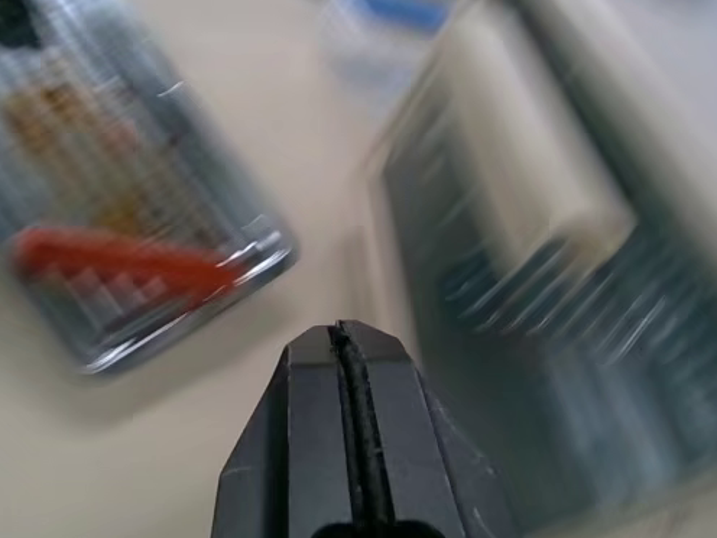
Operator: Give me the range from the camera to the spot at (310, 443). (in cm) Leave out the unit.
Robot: 6.4
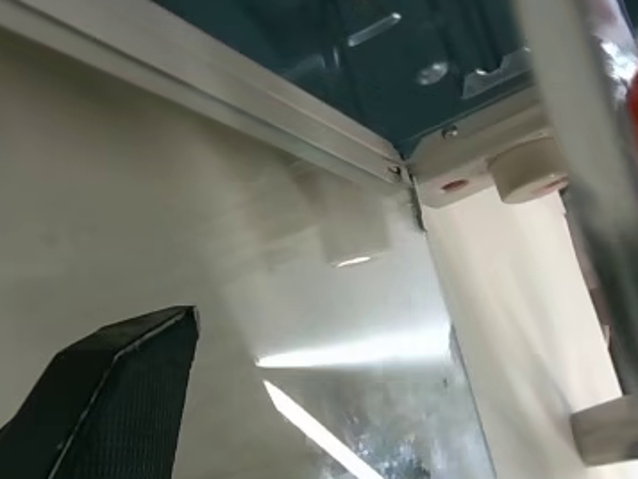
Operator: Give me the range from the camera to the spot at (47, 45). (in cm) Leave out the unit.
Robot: 16.1
